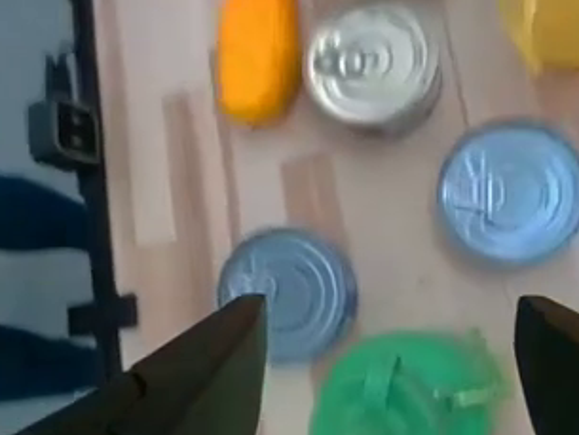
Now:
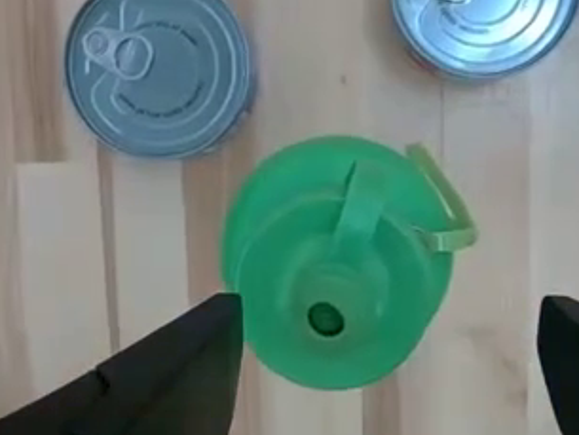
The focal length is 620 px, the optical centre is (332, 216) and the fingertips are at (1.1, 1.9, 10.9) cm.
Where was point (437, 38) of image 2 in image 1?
[485, 240]
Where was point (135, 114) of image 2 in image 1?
[269, 332]
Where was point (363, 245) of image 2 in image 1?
[380, 405]
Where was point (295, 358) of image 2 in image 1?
out of view
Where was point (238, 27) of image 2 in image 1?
[332, 257]
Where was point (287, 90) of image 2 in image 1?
[379, 296]
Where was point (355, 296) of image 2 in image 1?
out of view
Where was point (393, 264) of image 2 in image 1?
[409, 418]
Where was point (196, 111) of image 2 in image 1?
[311, 322]
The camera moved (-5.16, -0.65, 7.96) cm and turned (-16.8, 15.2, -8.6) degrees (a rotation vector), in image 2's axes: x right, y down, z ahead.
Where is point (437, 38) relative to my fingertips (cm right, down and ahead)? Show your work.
Match in image 1: (485, 240)
Lens distortion: small
With the camera's turn undone = (485, 240) rotated by (16.8, -15.2, 8.6) degrees = (327, 67)
Parallax in x = 327 - 437 = -110 px
Pixels from centre = 327 - 332 = -5 px
Depth = (focal length * move right - pixels from centre * move ahead) / parallax = (620 * (-5.16) - (-5) * 7.96) / (-110) = (-3199.2 - (-39.8)) / (-110) = -3159.4 / (-110) = 28.7 cm
Right of the camera = (x - centre x) * depth / focal length = (437 - 332) * 28.7 / 620 = 4.9 cm
Down from the camera = (y - centre y) * depth / focal length = (38 - 216) * 28.7 / 620 = -8.2 cm
Offset = (right, down, depth) - fingertips = (4.9, -8.2, 28.7) - (1.1, 1.9, 10.9) = (3.8, -10.1, 17.8) cm
If I closed now, would that point be between the fingertips? no
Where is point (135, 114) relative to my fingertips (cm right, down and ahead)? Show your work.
Match in image 1: (269, 332)
Lens distortion: small
With the camera's turn undone = (269, 332) rotated by (16.8, -15.2, 8.6) degrees = (91, 125)
Parallax in x = 91 - 135 = -44 px
Pixels from centre = 91 - 332 = -241 px
Depth = (focal length * move right - pixels from centre * move ahead) / parallax = (620 * (-5.16) - (-241) * 7.96) / (-44) = (-3199.2 - (-1918.36)) / (-44) = -1280.84 / (-44) = 29.1 cm
Right of the camera = (x - centre x) * depth / focal length = (135 - 332) * 29.1 / 620 = -9.2 cm
Down from the camera = (y - centre y) * depth / focal length = (114 - 216) * 29.1 / 620 = -4.8 cm
Offset = (right, down, depth) - fingertips = (-9.2, -4.8, 29.1) - (1.1, 1.9, 10.9) = (-10.3, -6.7, 18.2) cm
If I closed now, would that point be between the fingertips? no
